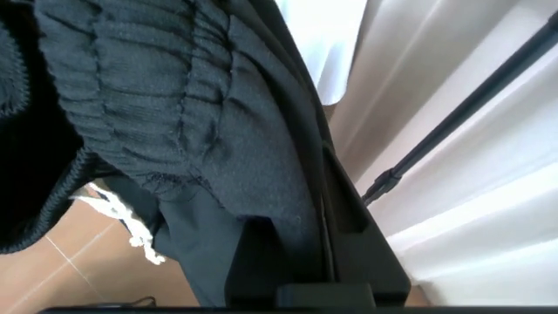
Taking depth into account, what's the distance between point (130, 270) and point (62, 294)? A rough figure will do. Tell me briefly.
About 229 millimetres, straight-line.
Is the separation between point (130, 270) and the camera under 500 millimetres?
No.
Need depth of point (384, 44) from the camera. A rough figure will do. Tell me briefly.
Its depth is about 581 millimetres.
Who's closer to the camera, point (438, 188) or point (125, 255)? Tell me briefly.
That's point (438, 188).
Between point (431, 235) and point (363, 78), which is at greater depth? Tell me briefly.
Point (431, 235) sits farther back.
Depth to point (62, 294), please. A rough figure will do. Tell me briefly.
Approximately 1011 millimetres.
